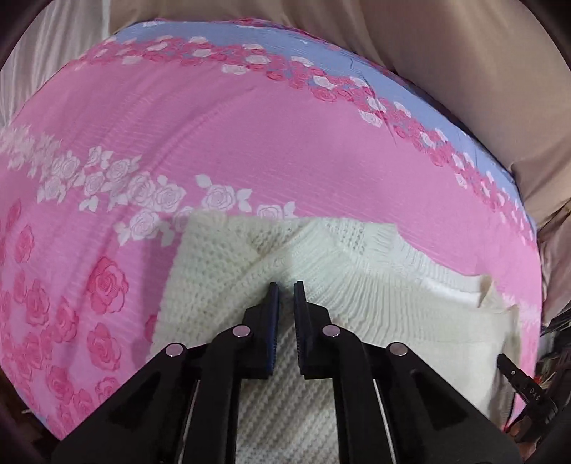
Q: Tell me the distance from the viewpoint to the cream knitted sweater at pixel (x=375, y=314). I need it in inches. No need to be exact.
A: 5 inches, roughly.
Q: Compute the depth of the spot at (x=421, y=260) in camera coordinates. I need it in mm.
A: The spot at (x=421, y=260) sits about 172 millimeters away.
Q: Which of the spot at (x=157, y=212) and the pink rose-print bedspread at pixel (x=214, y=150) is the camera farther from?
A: It's the pink rose-print bedspread at pixel (x=214, y=150).
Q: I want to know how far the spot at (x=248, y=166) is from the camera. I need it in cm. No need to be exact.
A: Maybe 17 centimeters.
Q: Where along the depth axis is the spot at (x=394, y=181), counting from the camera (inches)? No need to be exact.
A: The spot at (x=394, y=181) sits about 8 inches away.
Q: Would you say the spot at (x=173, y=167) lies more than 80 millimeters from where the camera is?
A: Yes.
